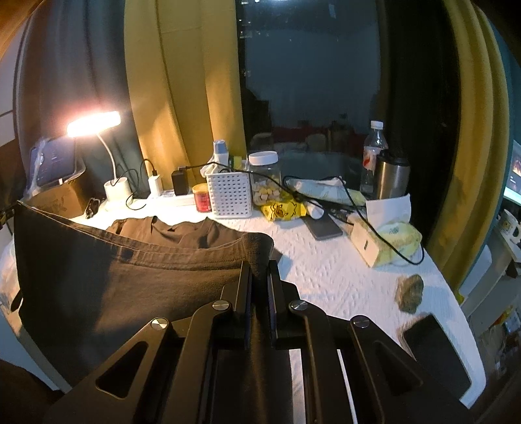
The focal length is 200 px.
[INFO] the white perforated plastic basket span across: 9.6 centimeters
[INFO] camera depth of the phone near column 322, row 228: 40.7 centimeters
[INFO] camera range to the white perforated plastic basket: 44.0 centimeters
